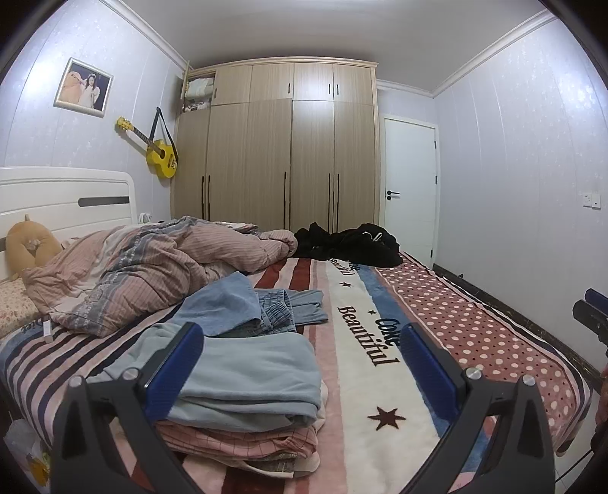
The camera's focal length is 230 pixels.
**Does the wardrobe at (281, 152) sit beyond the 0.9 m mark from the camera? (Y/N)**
Y

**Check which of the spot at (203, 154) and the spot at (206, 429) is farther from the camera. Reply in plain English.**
The spot at (203, 154), by depth.

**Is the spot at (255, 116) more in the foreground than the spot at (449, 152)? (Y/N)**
Y

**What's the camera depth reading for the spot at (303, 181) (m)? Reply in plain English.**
Somewhere near 2.13 m.

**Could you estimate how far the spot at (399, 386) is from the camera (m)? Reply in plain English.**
Estimated at 0.33 m.

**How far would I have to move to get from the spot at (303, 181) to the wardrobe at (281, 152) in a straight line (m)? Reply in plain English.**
Around 0.35 m, point to point.

